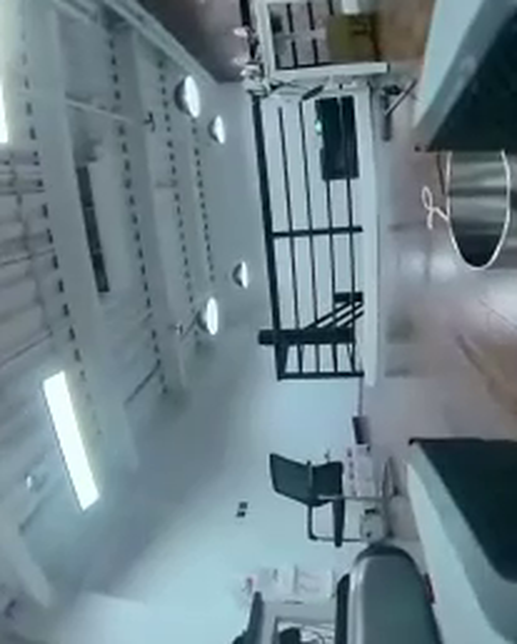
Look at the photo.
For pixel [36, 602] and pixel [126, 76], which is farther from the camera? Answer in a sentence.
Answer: Pixel [126, 76] is the more distant one.
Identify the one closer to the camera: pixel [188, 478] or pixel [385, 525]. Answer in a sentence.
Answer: Pixel [385, 525] sits closer.
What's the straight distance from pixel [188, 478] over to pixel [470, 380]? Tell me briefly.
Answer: Close to 3.53 metres.
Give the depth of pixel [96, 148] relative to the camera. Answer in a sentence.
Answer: Its depth is about 3.60 metres.
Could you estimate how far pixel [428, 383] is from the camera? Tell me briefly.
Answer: Estimated at 1.77 metres.
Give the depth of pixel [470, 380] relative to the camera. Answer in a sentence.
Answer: The camera is 1.24 metres from pixel [470, 380].
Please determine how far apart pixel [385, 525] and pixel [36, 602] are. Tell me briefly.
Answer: Approximately 2.85 metres.
